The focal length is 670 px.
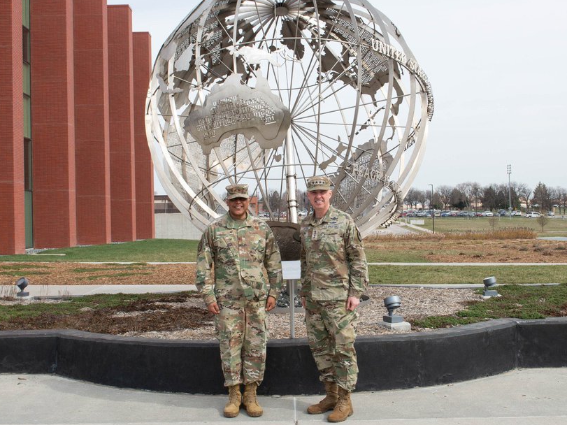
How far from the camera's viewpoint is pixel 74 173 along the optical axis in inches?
1210

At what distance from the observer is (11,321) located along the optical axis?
25.1 ft

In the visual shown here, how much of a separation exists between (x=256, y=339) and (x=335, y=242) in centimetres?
95

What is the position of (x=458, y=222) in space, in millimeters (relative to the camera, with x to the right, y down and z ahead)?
(20235, 1182, 77835)

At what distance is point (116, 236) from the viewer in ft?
128

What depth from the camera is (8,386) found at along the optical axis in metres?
5.88

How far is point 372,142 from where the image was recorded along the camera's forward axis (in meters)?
9.16

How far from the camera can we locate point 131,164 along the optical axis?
3869 cm

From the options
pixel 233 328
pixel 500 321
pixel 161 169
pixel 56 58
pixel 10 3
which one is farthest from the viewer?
pixel 56 58

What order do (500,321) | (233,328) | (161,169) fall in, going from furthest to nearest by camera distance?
1. (161,169)
2. (500,321)
3. (233,328)

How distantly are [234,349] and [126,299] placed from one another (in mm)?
5579

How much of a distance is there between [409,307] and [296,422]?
13.8 feet

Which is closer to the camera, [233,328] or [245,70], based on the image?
[233,328]

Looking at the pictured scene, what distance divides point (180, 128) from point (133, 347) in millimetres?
3645

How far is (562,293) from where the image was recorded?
30.2 feet

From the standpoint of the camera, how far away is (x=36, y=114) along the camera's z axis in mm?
28912

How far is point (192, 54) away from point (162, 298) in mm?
3632

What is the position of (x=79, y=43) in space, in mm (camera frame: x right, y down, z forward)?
(-10176, -8411, 33770)

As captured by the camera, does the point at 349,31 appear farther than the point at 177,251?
No

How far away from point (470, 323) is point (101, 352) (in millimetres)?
3468

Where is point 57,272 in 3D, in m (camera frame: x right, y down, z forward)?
(-5.49, 1.47, 16.36)

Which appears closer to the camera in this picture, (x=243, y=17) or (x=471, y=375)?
(x=471, y=375)

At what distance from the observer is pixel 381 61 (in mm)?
8829
